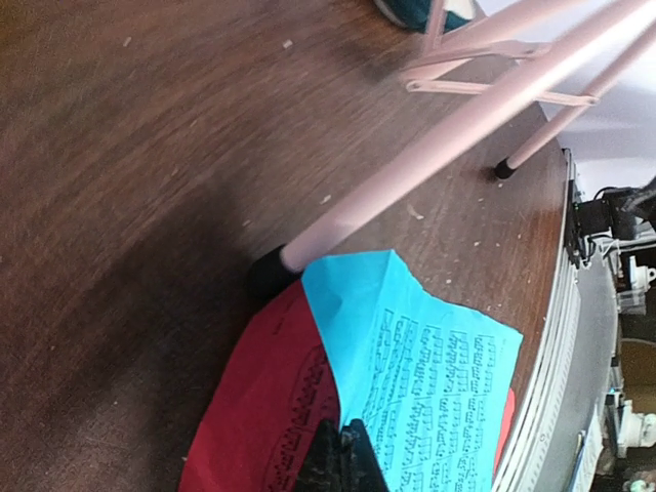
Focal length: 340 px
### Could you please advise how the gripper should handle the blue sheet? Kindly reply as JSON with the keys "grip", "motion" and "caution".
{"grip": "light pinch near an edge", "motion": "slow and smooth", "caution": "avoid creasing or tearing the sheet and keep clear of the nearby stand leg"}

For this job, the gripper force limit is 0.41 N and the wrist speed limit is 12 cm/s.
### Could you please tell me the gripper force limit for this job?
The gripper force limit is 0.41 N.

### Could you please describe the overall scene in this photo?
A dark gripper at the bottom edge is at some brightly coloured sheets, blue and red, printed with what looks like music notation. Pale pink tubular legs with black tips stand on a brown, wood-grained surface. Along the right side there is a pale rail with assorted equipment beyond it.

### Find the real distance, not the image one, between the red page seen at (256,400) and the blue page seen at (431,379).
14.7 cm

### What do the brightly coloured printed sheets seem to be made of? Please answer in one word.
Paper

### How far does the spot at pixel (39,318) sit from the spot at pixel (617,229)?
70.4 cm

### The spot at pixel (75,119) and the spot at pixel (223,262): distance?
10.3 cm

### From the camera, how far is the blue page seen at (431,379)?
23.3 cm

